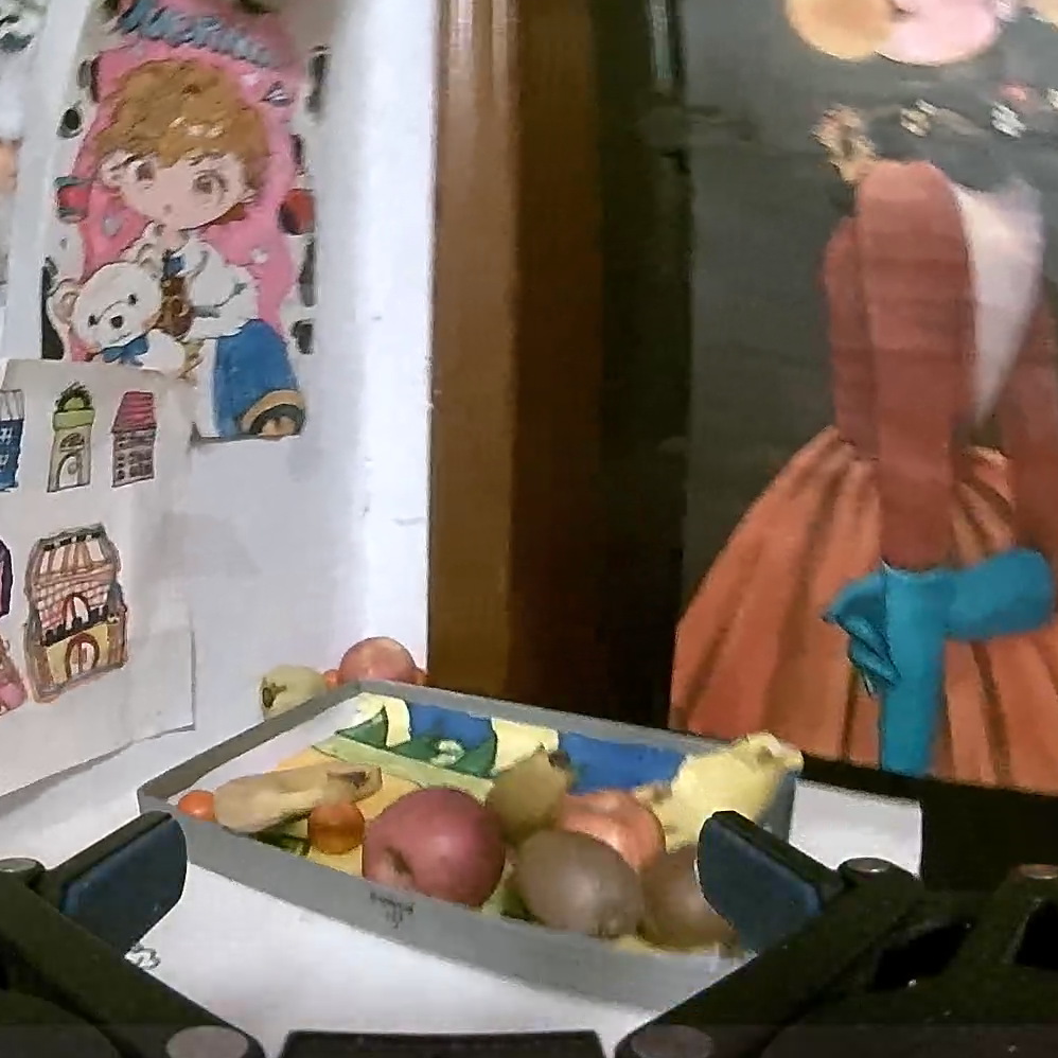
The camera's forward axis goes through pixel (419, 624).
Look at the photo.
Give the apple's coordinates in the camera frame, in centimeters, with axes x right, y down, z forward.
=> [-0.2, 10.1, 36.1]
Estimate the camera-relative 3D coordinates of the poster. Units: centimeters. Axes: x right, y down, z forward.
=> [49.9, -19.7, 65.5]
